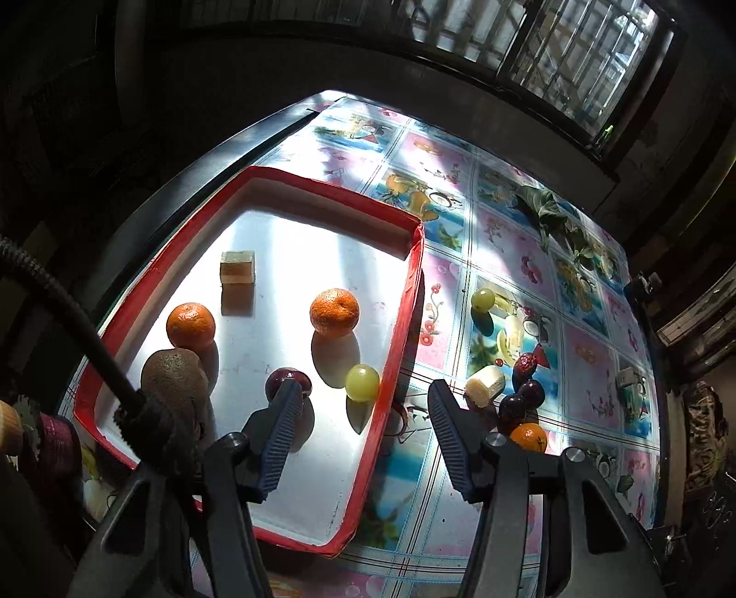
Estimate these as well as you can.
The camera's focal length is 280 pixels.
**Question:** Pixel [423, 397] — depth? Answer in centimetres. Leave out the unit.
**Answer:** 20.9

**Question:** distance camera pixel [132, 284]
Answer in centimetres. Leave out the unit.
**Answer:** 19.3

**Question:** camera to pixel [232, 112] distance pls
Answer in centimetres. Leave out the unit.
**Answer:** 107.8

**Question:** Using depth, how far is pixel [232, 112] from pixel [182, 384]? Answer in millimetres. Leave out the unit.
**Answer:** 1537

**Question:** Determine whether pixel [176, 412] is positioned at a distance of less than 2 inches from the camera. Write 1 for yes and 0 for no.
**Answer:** 0

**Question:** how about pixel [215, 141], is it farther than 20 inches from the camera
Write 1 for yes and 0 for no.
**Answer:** 1

